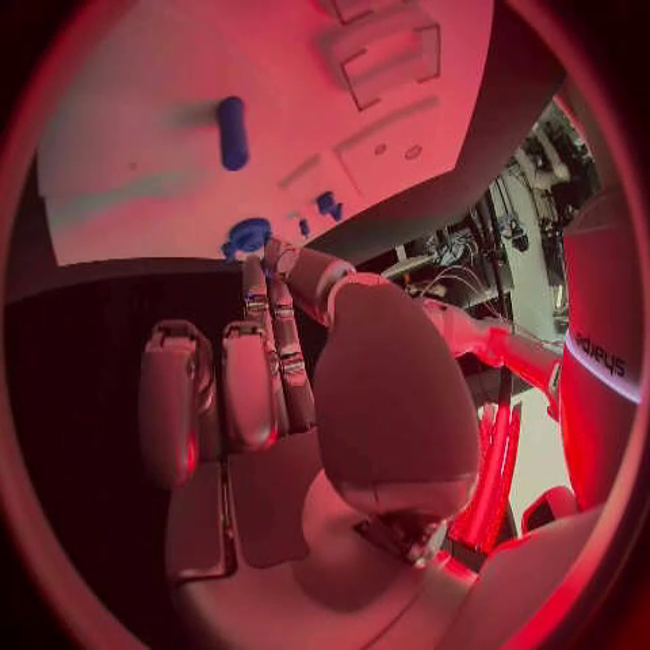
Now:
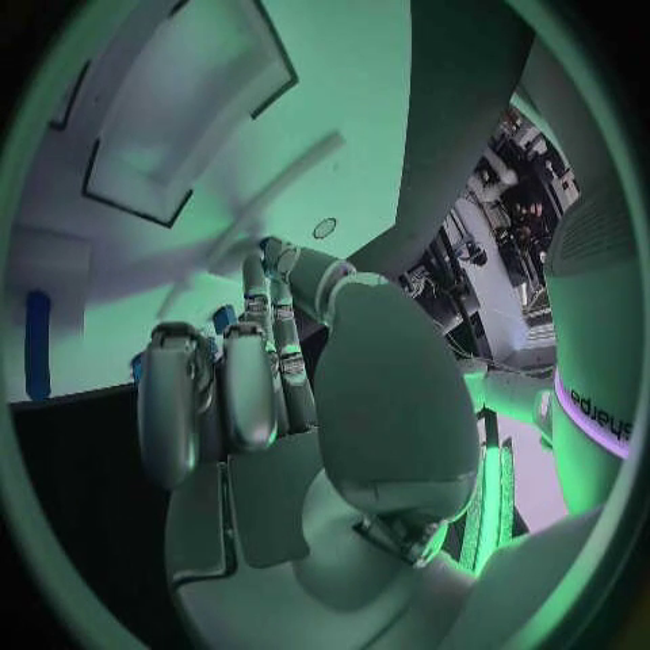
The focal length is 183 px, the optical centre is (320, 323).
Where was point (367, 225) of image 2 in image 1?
[436, 162]
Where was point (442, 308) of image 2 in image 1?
[477, 276]
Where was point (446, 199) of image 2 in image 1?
[495, 161]
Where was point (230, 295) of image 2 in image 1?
[337, 183]
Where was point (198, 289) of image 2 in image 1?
[323, 167]
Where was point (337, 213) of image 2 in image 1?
[422, 145]
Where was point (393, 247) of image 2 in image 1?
[447, 191]
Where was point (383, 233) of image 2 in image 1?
[444, 174]
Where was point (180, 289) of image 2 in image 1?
[313, 162]
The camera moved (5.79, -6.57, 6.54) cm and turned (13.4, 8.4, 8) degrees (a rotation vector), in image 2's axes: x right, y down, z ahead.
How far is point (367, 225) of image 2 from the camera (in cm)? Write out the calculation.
In image 1: (436, 162)
Lens distortion: too large to triangulate
Depth by eye: about 19.1 cm
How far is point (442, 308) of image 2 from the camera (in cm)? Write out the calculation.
In image 1: (477, 276)
Lens distortion: too large to triangulate
Depth by eye: about 126.4 cm
